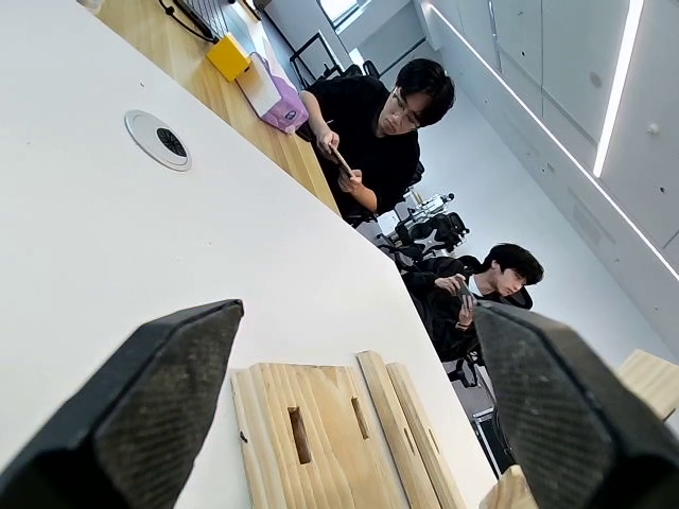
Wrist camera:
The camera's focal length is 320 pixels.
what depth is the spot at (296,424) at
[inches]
about 8.8 inches

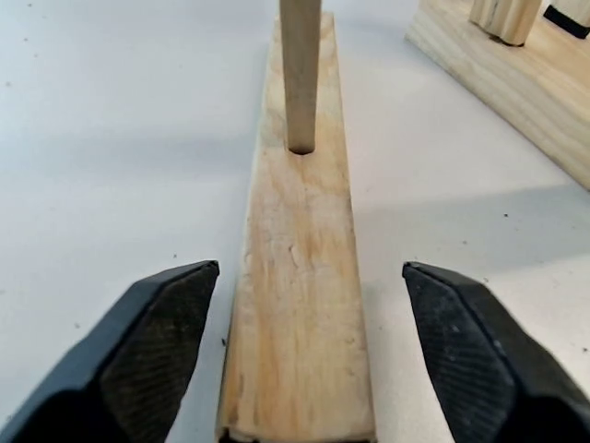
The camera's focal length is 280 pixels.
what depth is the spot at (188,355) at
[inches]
about 3.0 inches

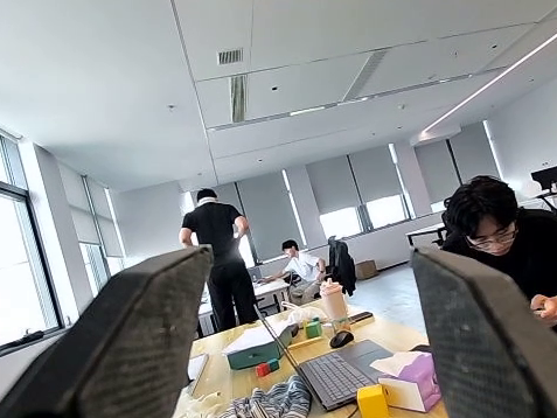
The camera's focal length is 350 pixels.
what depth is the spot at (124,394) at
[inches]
about 2.4 inches

